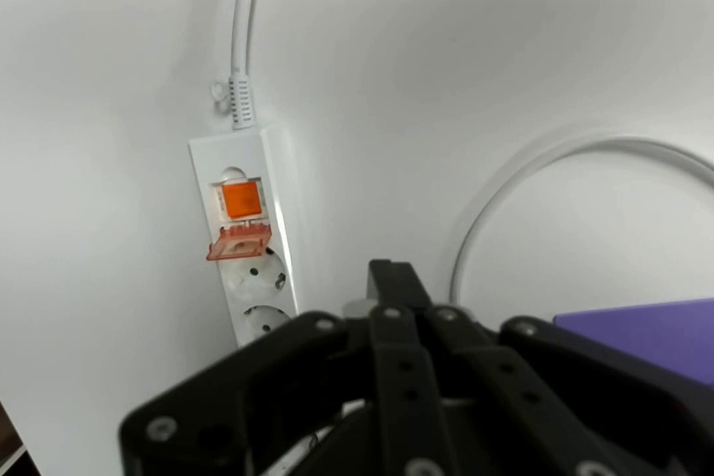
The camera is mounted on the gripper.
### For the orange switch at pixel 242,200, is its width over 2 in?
no

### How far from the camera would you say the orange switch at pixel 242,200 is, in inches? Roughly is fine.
approximately 11 in

